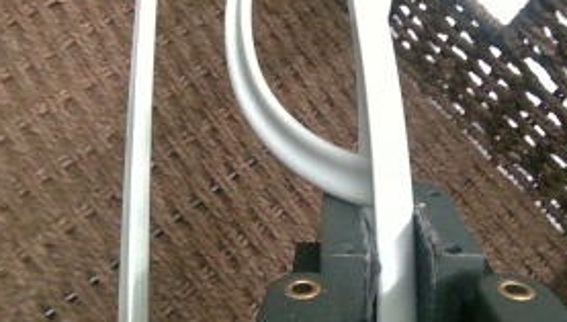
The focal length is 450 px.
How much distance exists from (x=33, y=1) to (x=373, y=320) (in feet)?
0.81

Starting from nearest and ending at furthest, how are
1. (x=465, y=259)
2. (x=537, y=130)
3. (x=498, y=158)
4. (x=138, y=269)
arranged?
1. (x=465, y=259)
2. (x=138, y=269)
3. (x=537, y=130)
4. (x=498, y=158)

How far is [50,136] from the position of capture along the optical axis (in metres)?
0.22

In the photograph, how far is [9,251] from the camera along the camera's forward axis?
204mm

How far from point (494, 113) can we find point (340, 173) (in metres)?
0.15

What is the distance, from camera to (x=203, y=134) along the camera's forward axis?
8.93 inches

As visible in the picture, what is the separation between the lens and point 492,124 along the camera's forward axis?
0.21 metres

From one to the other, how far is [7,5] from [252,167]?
149 mm

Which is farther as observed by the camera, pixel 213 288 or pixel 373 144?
pixel 213 288

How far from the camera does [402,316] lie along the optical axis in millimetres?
77

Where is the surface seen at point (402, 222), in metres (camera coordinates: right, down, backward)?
(0.023, 0.012, -0.083)

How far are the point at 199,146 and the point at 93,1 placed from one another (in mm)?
99

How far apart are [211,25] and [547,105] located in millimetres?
171

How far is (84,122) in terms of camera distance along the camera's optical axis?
0.23 m

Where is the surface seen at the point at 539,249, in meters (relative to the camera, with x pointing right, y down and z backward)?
(0.130, 0.044, -0.208)

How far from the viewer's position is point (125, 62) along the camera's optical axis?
23.9 cm

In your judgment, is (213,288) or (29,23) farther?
(29,23)

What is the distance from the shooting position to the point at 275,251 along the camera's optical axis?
20.8cm

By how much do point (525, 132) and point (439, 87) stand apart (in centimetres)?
5.2

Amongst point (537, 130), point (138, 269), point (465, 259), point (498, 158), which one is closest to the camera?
point (465, 259)

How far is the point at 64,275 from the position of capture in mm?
201

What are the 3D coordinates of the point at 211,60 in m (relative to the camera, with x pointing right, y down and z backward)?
(-0.036, -0.051, -0.240)

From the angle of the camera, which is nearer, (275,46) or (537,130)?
(537,130)
